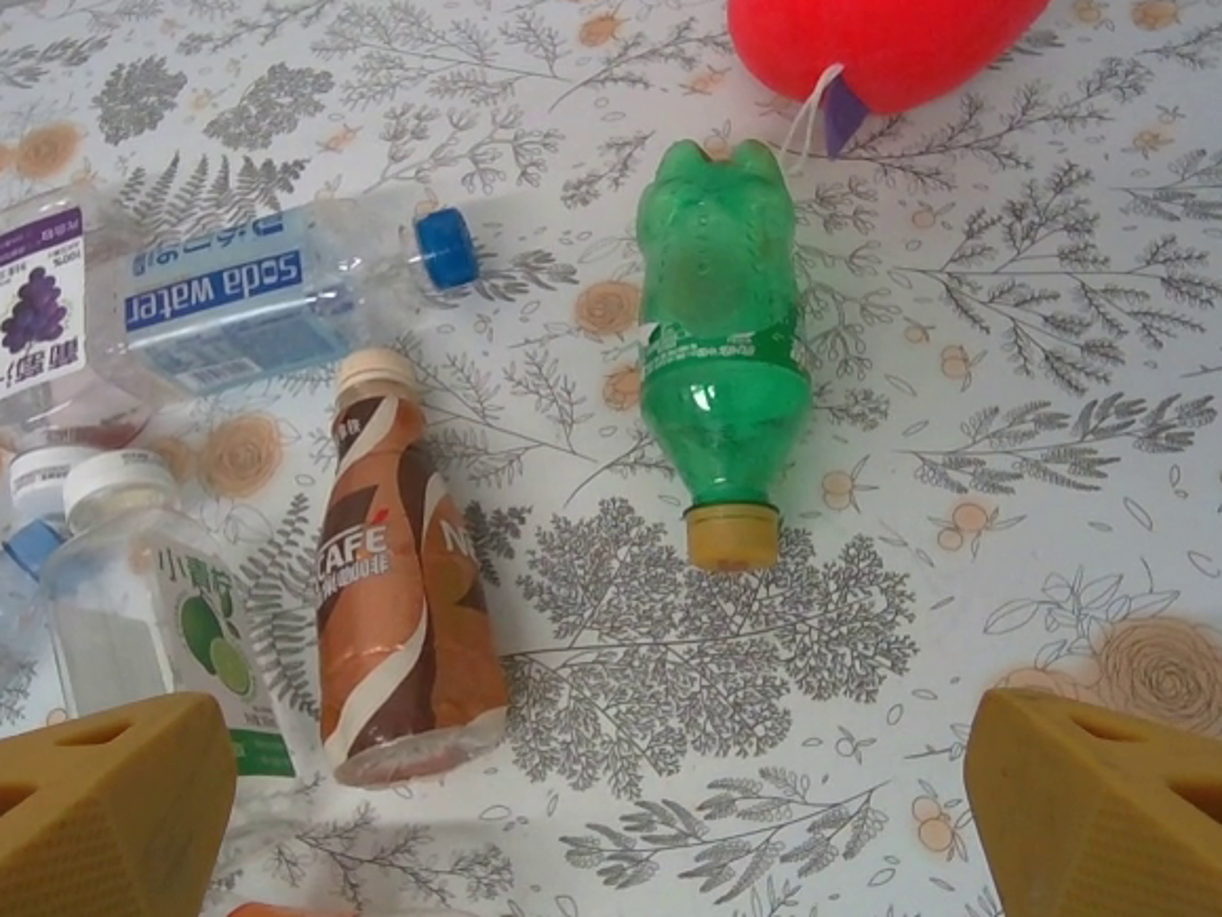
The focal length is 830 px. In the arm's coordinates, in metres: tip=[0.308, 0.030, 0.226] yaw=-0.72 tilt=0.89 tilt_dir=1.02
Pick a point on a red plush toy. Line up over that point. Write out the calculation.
Red plush toy: at (898, 1)
Where the gripper would land: (723, 772)
Gap right in the image ≈ 0.085 m
Gap up in the image ≈ 0.252 m
Image right, in the arm's axes = (cos(yaw), sin(yaw)) = (cos(-0.72), sin(-0.72)) = (0.752, -0.659)
Image up, in the arm's axes = (-sin(yaw), cos(yaw)) = (0.659, 0.752)
Move = gap right * image right + gap up * image up = 0.085 * (0.752, -0.659) + 0.252 * (0.659, 0.752) = (0.230, 0.133) m
Goal = tip + move = (0.308, 0.030) + (0.230, 0.133) = (0.538, 0.163) m
Distance to move = sqrt(0.230^2 + 0.133^2) = 0.266 m
Lined up before the move (within 0.02 m)? 0.266 >= 0.02, so no
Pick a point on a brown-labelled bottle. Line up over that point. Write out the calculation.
Brown-labelled bottle: at (392, 580)
Where the gripper would land: (723, 772)
Gap right in the image ≈ -0.100 m
Gap up in the image ≈ 0.058 m
Image right, in the arm's axes = (cos(yaw), sin(yaw)) = (cos(-0.72), sin(-0.72)) = (0.752, -0.659)
Image up, in the arm's axes = (-sin(yaw), cos(yaw)) = (0.659, 0.752)
Move = gap right * image right + gap up * image up = -0.100 * (0.752, -0.659) + 0.058 * (0.659, 0.752) = (-0.037, 0.110) m
Goal = tip + move = (0.308, 0.030) + (-0.037, 0.110) = (0.271, 0.140) m
Distance to move = sqrt((-0.037)^2 + 0.110^2) = 0.116 m
Lined up before the move (within 0.02 m)? 0.116 >= 0.02, so no
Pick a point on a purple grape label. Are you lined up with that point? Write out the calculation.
Purple grape label: at (34, 315)
Where the gripper would land: (723, 772)
Gap right in the image ≈ -0.290 m
Gap up in the image ≈ 0.191 m
Image right, in the arm's axes = (cos(yaw), sin(yaw)) = (cos(-0.72), sin(-0.72)) = (0.752, -0.659)
Image up, in the arm's axes = (-sin(yaw), cos(yaw)) = (0.659, 0.752)
Move = gap right * image right + gap up * image up = -0.290 * (0.752, -0.659) + 0.191 * (0.659, 0.752) = (-0.092, 0.335) m
Goal = tip + move = (0.308, 0.030) + (-0.092, 0.335) = (0.216, 0.365) m
Distance to move = sqrt((-0.092)^2 + 0.335^2) = 0.347 m
Lined up (within 0.02 m)? 0.347 >= 0.02, so no
